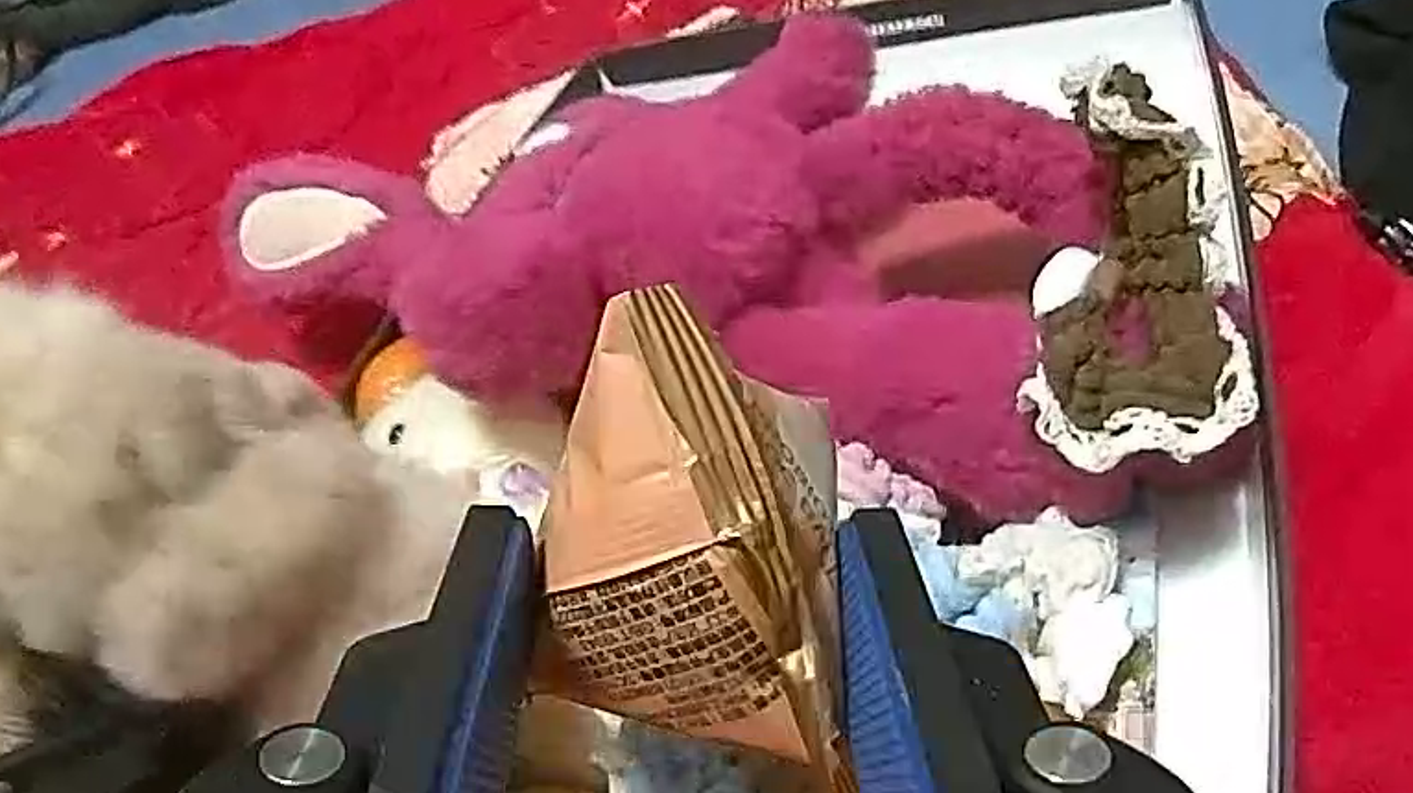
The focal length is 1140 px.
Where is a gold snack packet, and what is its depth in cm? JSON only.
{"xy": [685, 548], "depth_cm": 10.4}
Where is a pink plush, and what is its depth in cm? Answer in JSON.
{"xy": [685, 198], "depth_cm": 23.0}
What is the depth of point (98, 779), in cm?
11.7
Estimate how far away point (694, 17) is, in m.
0.512
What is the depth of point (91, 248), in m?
0.529
